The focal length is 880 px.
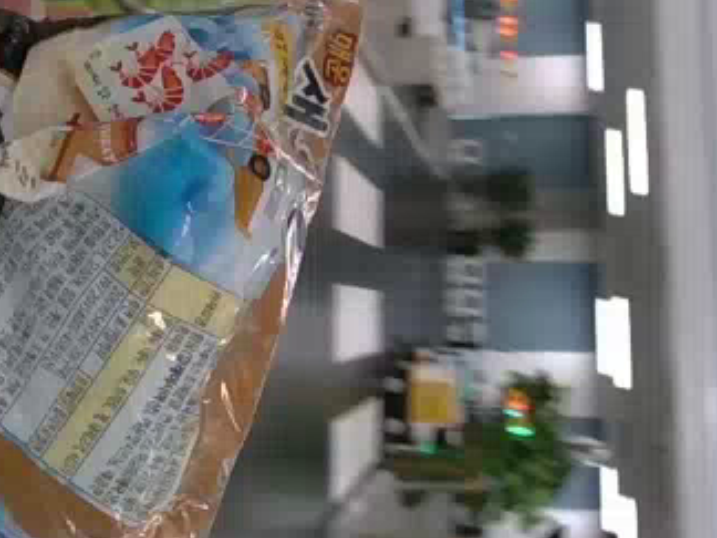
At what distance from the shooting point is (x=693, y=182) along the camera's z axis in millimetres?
300

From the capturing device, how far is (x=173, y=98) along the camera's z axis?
0.172m

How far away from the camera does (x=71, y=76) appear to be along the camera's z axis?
0.170 metres

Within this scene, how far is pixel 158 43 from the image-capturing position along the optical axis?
0.172 meters

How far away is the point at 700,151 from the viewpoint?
0.987 ft
